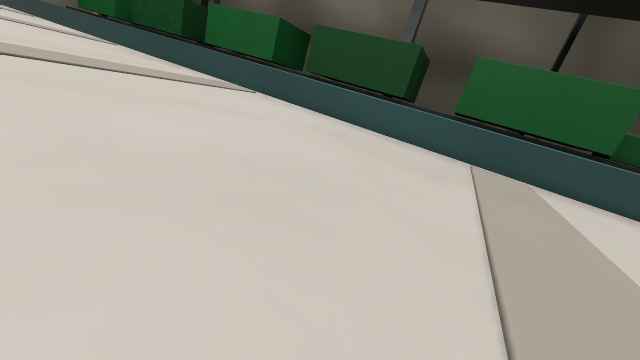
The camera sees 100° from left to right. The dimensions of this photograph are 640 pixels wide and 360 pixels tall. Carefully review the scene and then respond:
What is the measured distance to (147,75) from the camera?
0.384m

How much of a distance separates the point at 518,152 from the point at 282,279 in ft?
1.543

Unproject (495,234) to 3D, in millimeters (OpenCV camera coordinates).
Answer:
(104, 32, 161)

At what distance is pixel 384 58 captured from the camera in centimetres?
138.1

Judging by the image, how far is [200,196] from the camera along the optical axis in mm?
115

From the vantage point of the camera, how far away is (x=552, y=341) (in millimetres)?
85

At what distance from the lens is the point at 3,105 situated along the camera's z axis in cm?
14.8

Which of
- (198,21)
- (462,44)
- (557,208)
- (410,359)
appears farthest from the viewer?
(198,21)

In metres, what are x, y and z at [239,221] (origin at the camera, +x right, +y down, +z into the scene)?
(-0.031, 0.016, 0.105)

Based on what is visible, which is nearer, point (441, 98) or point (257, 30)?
point (257, 30)

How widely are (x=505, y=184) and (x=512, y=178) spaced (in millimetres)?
113

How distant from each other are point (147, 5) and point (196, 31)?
43.8 centimetres

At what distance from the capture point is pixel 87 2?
8.023 ft

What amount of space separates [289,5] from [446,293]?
2.899m

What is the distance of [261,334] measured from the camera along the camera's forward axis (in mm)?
63

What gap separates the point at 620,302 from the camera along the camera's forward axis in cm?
12.3

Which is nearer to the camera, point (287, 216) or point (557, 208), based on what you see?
point (287, 216)

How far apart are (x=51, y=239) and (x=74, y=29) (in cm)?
125.4

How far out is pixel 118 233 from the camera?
0.267 ft

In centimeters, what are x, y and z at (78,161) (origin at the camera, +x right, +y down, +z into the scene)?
(-10.2, -0.8, 11.4)

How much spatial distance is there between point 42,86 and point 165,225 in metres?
0.208

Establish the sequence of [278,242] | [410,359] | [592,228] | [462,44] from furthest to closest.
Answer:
[462,44]
[592,228]
[278,242]
[410,359]
